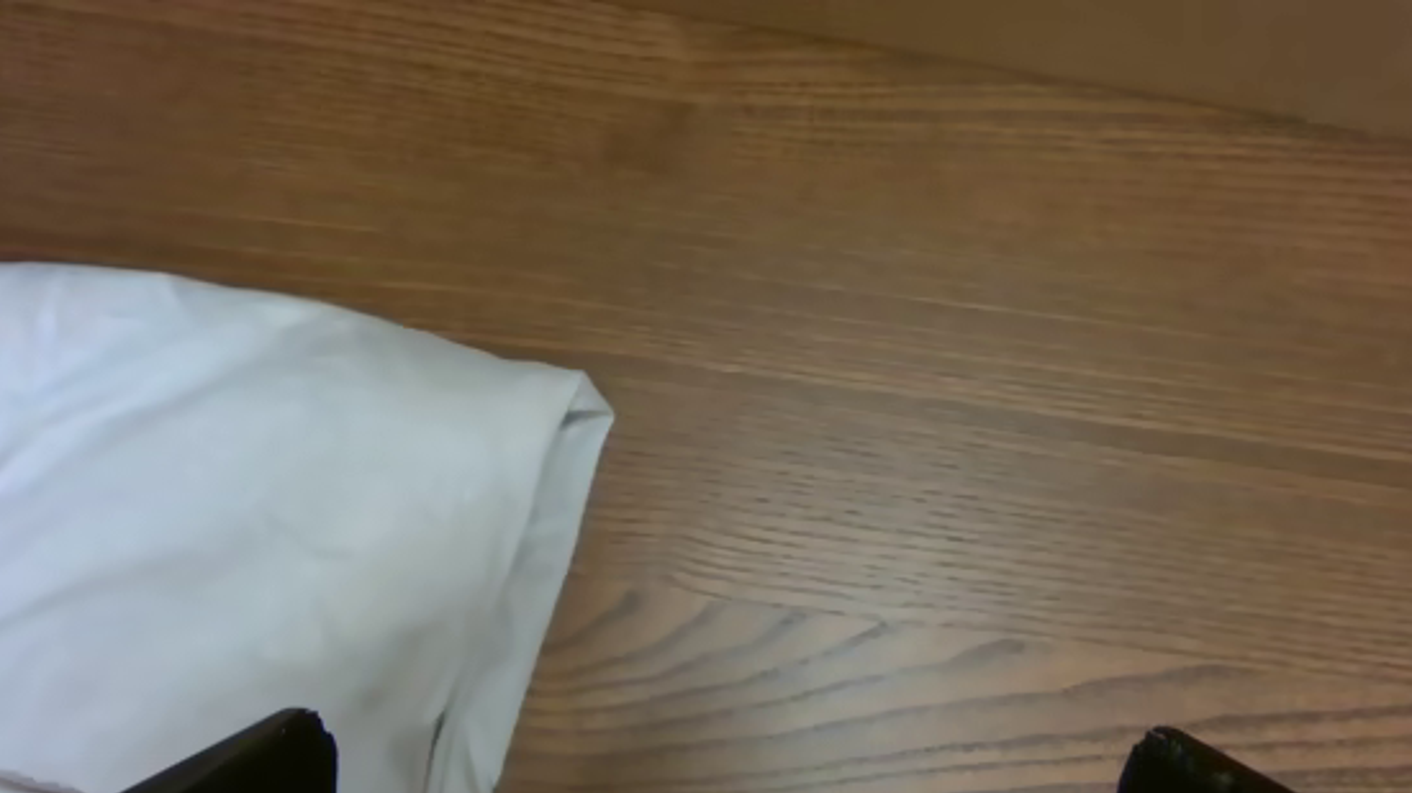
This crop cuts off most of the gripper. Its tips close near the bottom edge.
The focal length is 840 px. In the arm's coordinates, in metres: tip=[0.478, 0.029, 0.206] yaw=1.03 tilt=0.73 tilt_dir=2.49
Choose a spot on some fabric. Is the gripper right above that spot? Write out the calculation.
Fabric: pixel (250, 488)
Going straight down, the gripper lands at: (670, 714)
Gap right in the image ≈ -0.135 m
Gap up in the image ≈ 0.067 m
Image right, in the arm's axes = (cos(yaw), sin(yaw)) = (cos(1.03), sin(1.03)) = (0.515, 0.857)
Image up, in the arm's axes = (-sin(yaw), cos(yaw)) = (-0.857, 0.515)
Move = gap right × image right + gap up × image up = -0.135 × (0.515, 0.857) + 0.067 × (-0.857, 0.515) = (-0.127, -0.081) m
Goal = tip + move = (0.478, 0.029) + (-0.127, -0.081) = (0.351, -0.052) m
Distance to move = √((-0.127)² + (-0.081)²) = 0.151 m
Lined up (within 0.02 m)? 0.151 ≥ 0.02, so no
